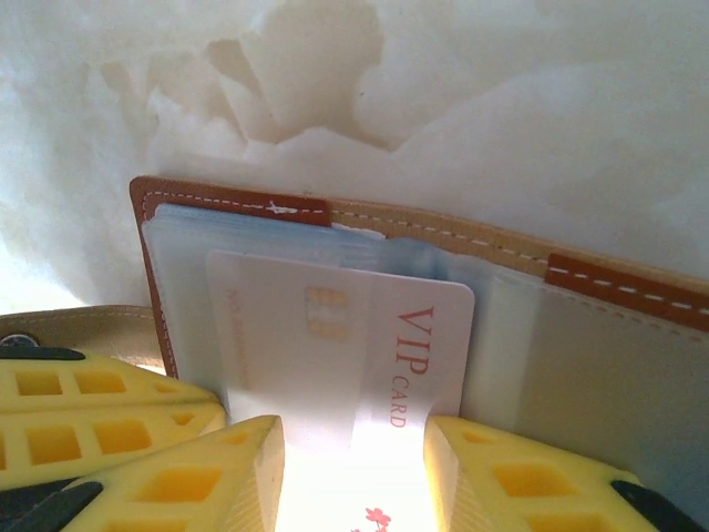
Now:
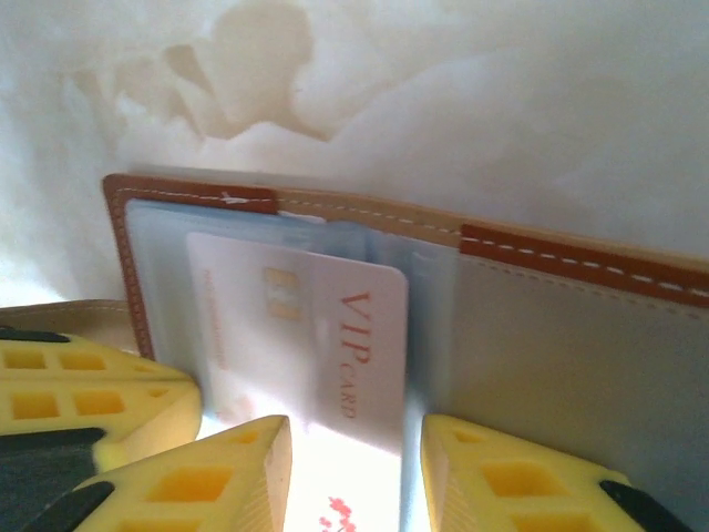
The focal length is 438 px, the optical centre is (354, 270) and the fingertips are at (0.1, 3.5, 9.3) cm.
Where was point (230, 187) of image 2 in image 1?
[277, 196]
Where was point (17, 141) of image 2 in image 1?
[34, 135]
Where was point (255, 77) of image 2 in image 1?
[310, 77]
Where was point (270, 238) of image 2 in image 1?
[318, 254]
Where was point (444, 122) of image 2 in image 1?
[530, 137]
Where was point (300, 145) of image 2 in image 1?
[359, 154]
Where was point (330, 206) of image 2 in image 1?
[391, 221]
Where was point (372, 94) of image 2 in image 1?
[447, 103]
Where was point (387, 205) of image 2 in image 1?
[458, 224]
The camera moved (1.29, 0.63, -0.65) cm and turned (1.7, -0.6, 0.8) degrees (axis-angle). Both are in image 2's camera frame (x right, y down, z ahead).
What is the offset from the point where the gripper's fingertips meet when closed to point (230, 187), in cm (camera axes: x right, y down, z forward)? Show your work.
Same point in image 1: (277, 196)
Lens distortion: small
Without the rotation = (277, 196) rotated by (-1.7, 0.6, -0.8) degrees = (281, 210)
Parallax in x = 281 - 230 = 51 px
Pixels from centre = 281 - 354 = -73 px
Depth = (focal length × move right - pixels from centre × move ahead) / parallax = (438 × 1.29 - (-73) × (-0.65)) / 51 = (565.02 - 47.45) / 51 = 517.57 / 51 = 10.1 cm
Right of the camera = (x - centre x) × depth / focal length = (230 - 354) × 10.1 / 438 = -2.9 cm
Down from the camera = (y - centre y) × depth / focal length = (187 - 270) × 10.1 / 438 = -1.9 cm
From the fingertips = (right, down, depth) - fingertips = (-2.9, -1.9, 10.1) - (0.1, 3.5, 9.3) = (-3.0, -5.4, 0.8) cm
Between the fingers? no
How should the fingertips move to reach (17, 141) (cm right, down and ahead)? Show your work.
Same point in image 1: (34, 135)
Lens distortion: small
Without the rotation = (34, 135) rotated by (-1.7, 0.6, -0.8) degrees = (42, 154)
Parallax in x = 42 - 17 = 25 px
Pixels from centre = 42 - 354 = -312 px
Depth = (focal length × move right - pixels from centre × move ahead) / parallax = (438 × 1.29 - (-312) × (-0.65)) / 25 = (565.02 - 202.8) / 25 = 362.22 / 25 = 14.5 cm
Right of the camera ≈ -11.4 cm
Down from the camera ≈ -4.4 cm
From the fingertips = (right, down, depth) - fingertips = (-11.4, -4.4, 14.5) - (0.1, 3.5, 9.3) = (-11.5, -7.9, 5.2) cm
Between the fingers? no
